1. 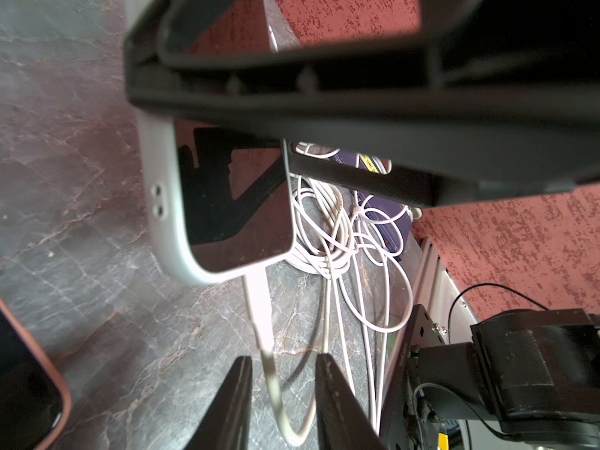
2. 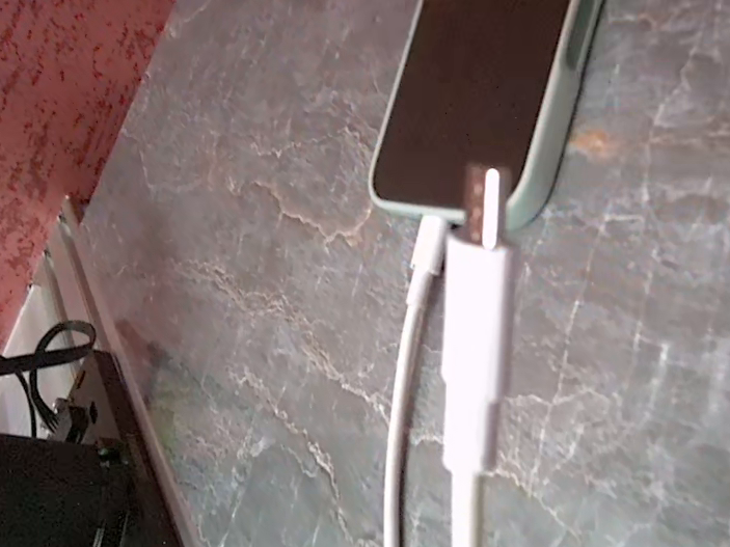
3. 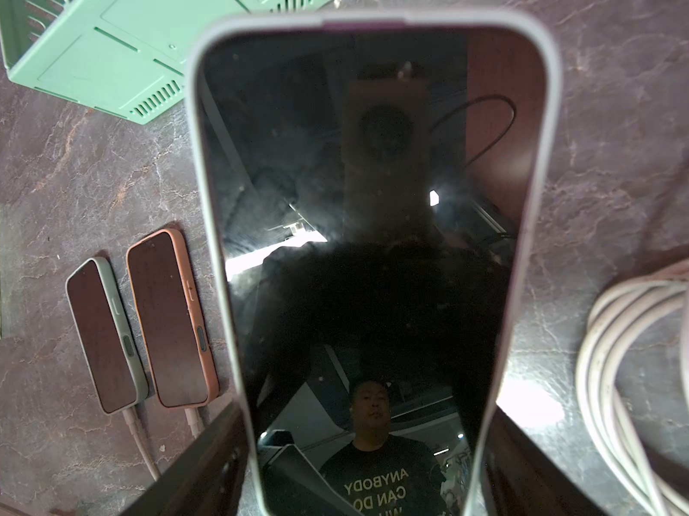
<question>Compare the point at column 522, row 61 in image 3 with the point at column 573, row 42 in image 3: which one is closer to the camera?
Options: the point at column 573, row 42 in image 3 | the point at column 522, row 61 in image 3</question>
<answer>the point at column 522, row 61 in image 3</answer>
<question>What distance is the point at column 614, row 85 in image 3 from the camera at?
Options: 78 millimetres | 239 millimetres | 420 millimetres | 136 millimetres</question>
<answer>136 millimetres</answer>
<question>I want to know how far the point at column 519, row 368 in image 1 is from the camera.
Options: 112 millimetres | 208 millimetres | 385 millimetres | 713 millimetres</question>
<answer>208 millimetres</answer>
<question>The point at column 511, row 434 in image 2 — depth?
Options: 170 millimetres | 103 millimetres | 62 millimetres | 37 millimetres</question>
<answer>170 millimetres</answer>
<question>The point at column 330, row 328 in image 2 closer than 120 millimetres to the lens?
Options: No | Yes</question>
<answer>No</answer>
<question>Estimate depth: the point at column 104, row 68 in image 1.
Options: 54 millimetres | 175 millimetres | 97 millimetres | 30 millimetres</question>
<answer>175 millimetres</answer>
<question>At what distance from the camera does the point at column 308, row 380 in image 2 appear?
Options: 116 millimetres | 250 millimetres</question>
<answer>250 millimetres</answer>
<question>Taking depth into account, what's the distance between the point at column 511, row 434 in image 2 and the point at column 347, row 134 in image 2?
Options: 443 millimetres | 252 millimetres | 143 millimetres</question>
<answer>143 millimetres</answer>
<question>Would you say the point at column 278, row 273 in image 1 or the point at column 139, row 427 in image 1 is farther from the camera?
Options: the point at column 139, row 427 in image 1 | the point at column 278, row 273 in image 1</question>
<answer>the point at column 278, row 273 in image 1</answer>
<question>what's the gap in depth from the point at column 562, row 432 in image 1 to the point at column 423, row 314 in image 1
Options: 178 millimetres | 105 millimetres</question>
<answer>178 millimetres</answer>
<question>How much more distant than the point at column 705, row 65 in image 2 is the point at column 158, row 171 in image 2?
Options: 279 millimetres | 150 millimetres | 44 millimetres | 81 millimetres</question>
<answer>279 millimetres</answer>
